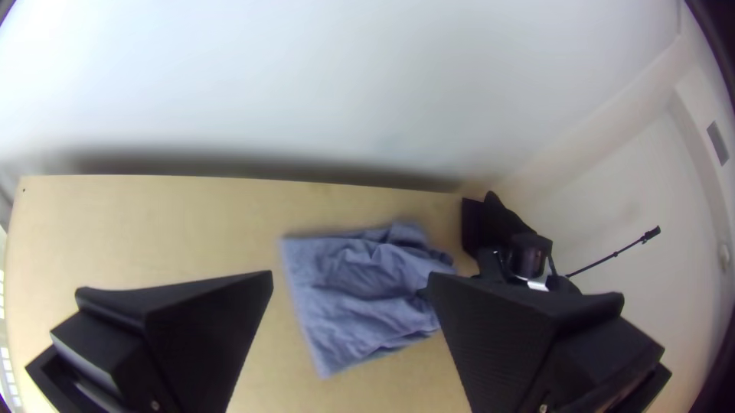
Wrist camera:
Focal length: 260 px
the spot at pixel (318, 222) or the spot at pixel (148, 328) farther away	The spot at pixel (318, 222)
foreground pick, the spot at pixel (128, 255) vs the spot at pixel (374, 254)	The spot at pixel (128, 255)
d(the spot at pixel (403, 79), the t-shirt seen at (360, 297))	39.2cm
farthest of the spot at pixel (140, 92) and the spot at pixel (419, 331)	The spot at pixel (419, 331)
